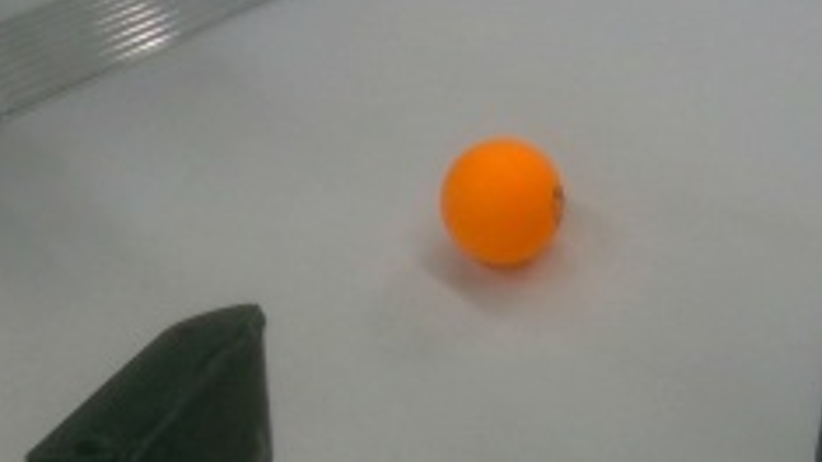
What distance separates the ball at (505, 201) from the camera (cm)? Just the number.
23.5
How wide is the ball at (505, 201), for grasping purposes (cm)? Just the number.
3.8
